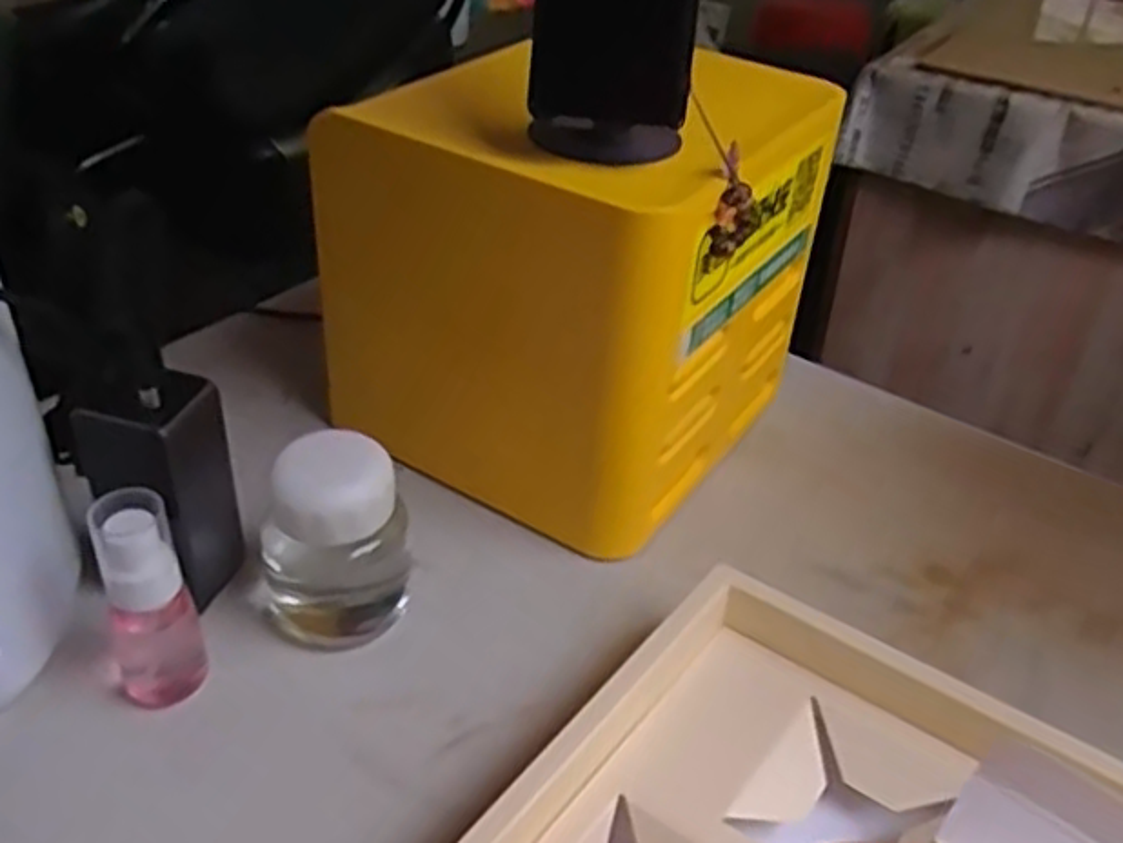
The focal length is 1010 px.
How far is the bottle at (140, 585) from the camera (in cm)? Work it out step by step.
Endpoints: (119, 488), (173, 704)
Real size ≈ 10.4 cm
Size in pixels = sqrt((173 - 119)^2 + (704 - 488)^2) = 223 px
Distance = focal length * real size / size in pixels = 1010 * 10.4 / 223 = 47.1 cm
